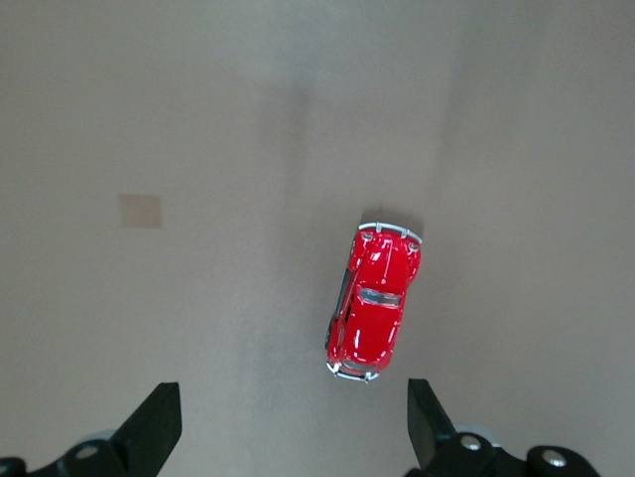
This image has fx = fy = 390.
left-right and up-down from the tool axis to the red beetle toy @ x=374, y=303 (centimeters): right 4.5; up 1.5
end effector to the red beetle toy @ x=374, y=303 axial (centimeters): 8.7
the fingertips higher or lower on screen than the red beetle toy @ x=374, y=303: lower
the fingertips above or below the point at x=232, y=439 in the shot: above
